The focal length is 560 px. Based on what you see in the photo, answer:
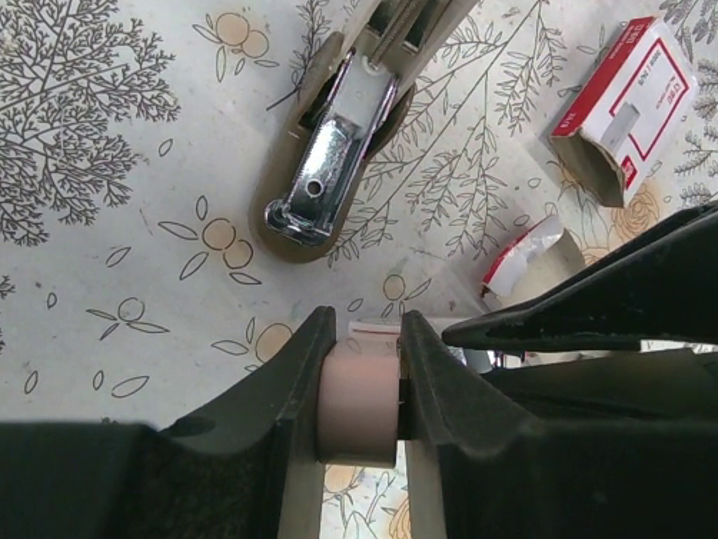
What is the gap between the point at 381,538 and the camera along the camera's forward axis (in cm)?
18.4

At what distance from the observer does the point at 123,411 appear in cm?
15.4

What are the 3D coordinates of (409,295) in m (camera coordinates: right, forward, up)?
(0.017, 0.186, -0.009)

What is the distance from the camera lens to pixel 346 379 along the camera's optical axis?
10.6 cm

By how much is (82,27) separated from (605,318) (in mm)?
149

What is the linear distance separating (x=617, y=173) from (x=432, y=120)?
72mm

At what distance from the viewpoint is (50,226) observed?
0.15 metres

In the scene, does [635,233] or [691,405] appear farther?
[635,233]

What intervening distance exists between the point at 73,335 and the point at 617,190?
188 millimetres

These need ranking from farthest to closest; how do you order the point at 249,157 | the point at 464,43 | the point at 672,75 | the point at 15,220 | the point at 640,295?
the point at 672,75
the point at 464,43
the point at 249,157
the point at 15,220
the point at 640,295

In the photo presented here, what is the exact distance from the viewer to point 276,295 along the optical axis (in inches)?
6.66

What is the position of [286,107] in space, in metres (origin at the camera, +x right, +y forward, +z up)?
(-0.022, 0.169, 0.049)

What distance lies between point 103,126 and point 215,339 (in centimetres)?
6.6

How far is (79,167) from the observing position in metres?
0.15

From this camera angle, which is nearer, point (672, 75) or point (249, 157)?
point (249, 157)

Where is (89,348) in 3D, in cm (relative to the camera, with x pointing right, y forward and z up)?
(-7.2, 15.1, -2.1)

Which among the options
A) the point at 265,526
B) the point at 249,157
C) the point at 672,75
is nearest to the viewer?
the point at 265,526

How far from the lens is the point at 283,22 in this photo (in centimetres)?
16.8

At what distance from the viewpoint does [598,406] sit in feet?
0.38

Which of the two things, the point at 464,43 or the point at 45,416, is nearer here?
the point at 45,416

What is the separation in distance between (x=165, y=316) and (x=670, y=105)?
8.01 inches

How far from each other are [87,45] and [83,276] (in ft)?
0.20

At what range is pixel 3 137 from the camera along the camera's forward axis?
0.14m
